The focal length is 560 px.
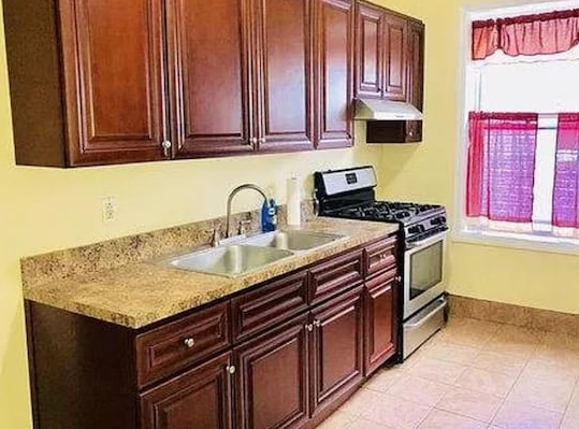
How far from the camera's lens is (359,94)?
11.6 feet

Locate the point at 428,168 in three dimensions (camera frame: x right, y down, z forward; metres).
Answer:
(1.09, -0.36, 4.39)

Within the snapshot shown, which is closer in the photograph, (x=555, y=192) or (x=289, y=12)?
(x=289, y=12)

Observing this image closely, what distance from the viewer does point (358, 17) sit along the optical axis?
11.4ft

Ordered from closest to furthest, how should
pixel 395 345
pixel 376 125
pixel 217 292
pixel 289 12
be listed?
pixel 217 292 → pixel 289 12 → pixel 395 345 → pixel 376 125

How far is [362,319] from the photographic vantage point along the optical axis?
3.14 metres

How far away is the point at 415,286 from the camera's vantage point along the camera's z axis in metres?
3.71

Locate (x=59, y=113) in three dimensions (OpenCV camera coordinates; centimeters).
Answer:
(-77, -34, 191)

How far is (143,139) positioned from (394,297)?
1936 millimetres

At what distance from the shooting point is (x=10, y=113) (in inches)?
82.2

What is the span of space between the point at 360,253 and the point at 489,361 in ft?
4.23

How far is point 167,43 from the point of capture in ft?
7.25

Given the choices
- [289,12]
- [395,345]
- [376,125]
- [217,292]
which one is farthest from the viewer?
[376,125]

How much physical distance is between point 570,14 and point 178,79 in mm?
2887

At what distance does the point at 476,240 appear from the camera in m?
4.28

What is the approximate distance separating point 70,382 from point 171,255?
29.6 inches

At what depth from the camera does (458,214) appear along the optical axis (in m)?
4.33

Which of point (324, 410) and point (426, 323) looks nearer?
point (324, 410)

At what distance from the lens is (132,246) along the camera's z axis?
257 cm

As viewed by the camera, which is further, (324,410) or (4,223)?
(324,410)

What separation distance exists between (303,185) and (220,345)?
5.52 feet

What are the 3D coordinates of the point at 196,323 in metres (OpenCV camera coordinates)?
(-0.34, 0.40, 2.07)

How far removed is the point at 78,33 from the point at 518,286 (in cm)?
350
